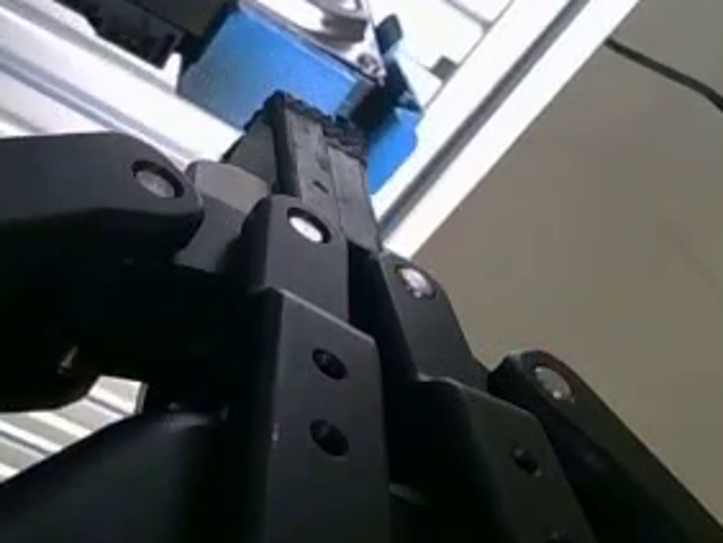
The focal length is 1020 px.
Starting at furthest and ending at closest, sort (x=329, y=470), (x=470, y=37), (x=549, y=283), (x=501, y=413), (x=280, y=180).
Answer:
(x=549, y=283) > (x=470, y=37) > (x=280, y=180) > (x=501, y=413) > (x=329, y=470)

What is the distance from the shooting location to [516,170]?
1327 mm

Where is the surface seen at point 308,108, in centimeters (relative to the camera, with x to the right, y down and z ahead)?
(-0.9, -2.6, 16.4)

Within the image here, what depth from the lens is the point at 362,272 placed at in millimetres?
129

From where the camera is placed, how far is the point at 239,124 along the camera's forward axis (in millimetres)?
185

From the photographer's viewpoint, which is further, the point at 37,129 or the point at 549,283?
the point at 549,283

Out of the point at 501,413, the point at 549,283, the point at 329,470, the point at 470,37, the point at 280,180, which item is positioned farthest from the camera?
the point at 549,283

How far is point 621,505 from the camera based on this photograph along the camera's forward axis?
0.11 m

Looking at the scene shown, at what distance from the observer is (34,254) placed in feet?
0.31

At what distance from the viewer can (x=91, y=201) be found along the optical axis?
0.10 m

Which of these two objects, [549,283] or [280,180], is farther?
[549,283]

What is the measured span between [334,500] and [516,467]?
2.3cm

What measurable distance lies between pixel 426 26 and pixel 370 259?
0.787 ft

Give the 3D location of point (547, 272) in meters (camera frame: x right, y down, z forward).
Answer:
(0.253, 0.000, 1.433)

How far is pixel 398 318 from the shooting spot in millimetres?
117

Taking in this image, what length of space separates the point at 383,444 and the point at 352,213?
5.5cm

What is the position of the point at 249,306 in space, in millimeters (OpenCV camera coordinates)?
(-11, 3, 101)

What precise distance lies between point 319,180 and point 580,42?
0.795 feet

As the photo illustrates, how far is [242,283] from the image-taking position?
11.0cm

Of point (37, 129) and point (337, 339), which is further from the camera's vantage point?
point (37, 129)

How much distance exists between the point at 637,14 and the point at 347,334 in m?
1.18

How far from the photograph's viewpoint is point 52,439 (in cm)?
46.1
